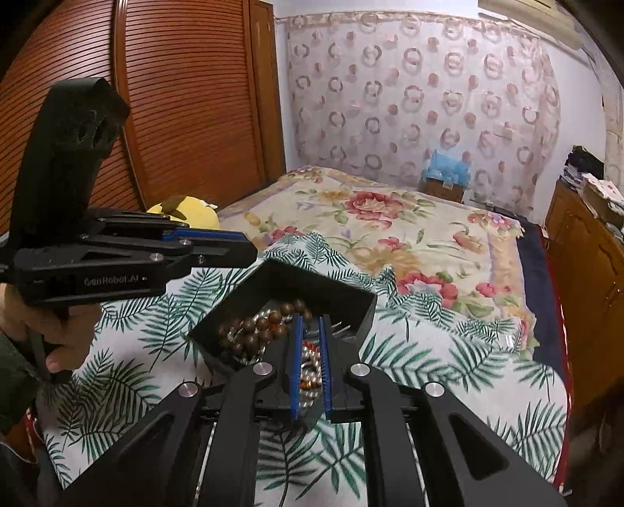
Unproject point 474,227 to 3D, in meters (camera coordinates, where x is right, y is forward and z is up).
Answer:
(0.742, 0.896, 0.161)

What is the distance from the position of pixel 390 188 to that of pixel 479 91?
116.6 cm

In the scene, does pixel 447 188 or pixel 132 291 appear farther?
pixel 447 188

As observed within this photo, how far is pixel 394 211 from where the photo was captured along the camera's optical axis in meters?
1.029

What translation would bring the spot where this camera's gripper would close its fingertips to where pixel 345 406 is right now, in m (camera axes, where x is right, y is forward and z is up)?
(0.010, -0.063, -0.009)

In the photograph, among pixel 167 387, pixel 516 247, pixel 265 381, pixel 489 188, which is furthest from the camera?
pixel 489 188

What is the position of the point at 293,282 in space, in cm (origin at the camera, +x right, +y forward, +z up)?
(-1.9, 25.8, -2.1)

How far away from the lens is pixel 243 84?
0.936m

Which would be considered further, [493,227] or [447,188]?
[447,188]

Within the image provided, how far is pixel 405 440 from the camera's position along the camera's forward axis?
47 mm

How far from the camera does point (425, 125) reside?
146.9 centimetres

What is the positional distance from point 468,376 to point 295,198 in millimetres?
1042

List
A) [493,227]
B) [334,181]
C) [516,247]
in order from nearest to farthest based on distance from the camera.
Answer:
1. [516,247]
2. [493,227]
3. [334,181]

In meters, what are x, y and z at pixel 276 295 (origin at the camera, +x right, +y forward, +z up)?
(-0.040, 0.282, -0.038)

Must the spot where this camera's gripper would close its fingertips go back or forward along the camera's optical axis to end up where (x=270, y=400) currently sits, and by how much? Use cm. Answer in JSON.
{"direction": "back", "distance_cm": 6.3}

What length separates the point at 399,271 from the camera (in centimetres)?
70.5

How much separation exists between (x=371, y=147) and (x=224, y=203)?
133.1cm

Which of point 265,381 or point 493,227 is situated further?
point 493,227

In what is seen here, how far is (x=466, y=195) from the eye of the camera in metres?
1.580

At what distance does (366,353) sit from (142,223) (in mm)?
226

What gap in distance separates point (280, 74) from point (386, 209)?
1686 millimetres

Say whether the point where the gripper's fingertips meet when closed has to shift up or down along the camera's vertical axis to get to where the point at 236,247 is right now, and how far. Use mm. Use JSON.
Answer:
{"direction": "up", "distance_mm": 46}

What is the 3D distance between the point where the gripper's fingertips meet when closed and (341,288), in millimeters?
103

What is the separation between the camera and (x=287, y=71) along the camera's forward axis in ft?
5.411

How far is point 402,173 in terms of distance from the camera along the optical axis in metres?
1.795

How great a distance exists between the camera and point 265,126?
1204 millimetres
